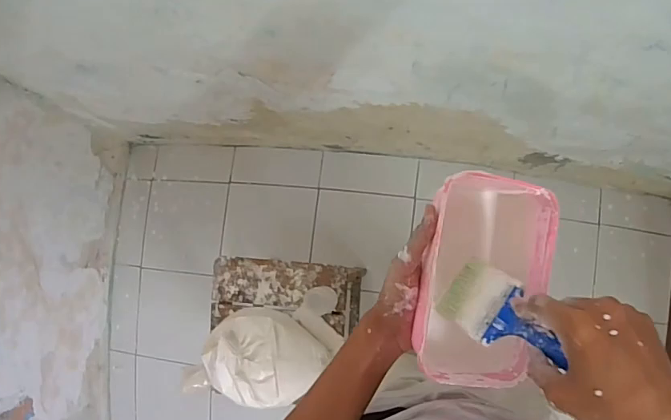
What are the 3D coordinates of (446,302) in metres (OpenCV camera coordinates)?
(0.100, 0.084, 0.434)

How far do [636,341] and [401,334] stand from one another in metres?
0.242

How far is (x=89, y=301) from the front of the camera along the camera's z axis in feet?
4.809

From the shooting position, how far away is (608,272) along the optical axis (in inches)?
55.62

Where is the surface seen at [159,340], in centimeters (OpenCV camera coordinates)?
(-60.3, 41.0, 154.5)

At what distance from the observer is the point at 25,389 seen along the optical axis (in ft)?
3.669

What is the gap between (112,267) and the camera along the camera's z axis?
1605mm

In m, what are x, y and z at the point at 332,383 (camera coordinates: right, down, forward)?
(-0.005, 0.164, 0.451)

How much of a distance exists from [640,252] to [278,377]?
1217 millimetres

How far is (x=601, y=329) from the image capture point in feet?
0.916

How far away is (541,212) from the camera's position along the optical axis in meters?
0.432

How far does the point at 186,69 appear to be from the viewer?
0.977 m

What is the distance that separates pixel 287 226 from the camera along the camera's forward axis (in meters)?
1.551

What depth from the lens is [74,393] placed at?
53.81 inches
